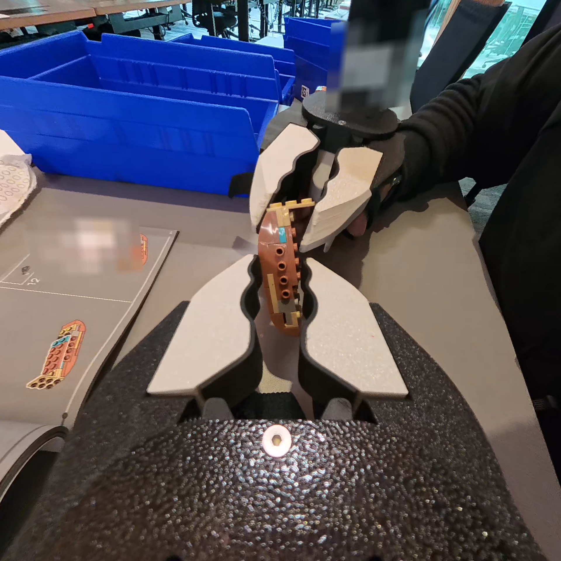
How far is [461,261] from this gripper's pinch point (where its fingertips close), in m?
0.239

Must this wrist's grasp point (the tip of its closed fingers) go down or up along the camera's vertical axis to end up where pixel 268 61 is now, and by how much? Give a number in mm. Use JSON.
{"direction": "up", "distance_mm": 306}

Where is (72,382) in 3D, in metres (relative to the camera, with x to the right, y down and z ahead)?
(-0.134, 0.066, 0.152)

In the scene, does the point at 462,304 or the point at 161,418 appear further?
the point at 462,304

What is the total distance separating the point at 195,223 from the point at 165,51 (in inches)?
11.24

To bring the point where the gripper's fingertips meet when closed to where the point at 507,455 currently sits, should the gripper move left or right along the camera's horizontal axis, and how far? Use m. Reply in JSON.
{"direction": "right", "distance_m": 0.153}

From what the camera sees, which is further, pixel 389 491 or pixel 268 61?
pixel 268 61

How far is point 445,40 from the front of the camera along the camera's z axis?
0.790 m

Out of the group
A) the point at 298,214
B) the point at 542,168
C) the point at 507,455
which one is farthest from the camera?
the point at 542,168

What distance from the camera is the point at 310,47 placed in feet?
2.058

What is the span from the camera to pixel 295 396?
169mm

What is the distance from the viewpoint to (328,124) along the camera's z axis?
0.549 ft

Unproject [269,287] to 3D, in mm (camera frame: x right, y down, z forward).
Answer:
(-6, 4, 130)

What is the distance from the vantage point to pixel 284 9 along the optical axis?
4.514 m

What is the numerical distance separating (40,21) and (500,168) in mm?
2154

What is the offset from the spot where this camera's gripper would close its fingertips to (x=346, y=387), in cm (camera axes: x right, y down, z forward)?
(1.9, 4.0, -7.9)

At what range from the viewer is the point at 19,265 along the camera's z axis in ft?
0.696

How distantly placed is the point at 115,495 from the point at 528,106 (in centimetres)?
41.4

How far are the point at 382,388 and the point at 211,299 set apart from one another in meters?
0.066

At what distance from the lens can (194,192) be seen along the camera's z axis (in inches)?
11.88

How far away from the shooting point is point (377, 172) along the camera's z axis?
14.6cm

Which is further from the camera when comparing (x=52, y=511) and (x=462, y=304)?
(x=462, y=304)

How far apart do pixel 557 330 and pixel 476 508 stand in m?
0.218

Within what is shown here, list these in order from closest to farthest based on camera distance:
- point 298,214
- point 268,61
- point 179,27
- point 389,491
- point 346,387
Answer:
point 389,491
point 346,387
point 298,214
point 268,61
point 179,27

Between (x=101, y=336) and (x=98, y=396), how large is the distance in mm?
144

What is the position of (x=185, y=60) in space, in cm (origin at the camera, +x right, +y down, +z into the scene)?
(-13.9, -32.4, 34.7)

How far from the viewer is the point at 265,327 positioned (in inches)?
7.83
